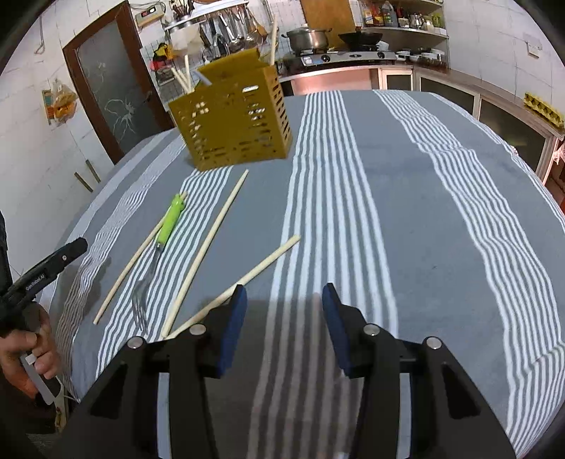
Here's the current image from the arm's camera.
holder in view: true
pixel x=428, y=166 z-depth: 20.5 centimeters
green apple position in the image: not in frame
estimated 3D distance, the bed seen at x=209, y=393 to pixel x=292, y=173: bed not found
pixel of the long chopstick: x=204, y=246
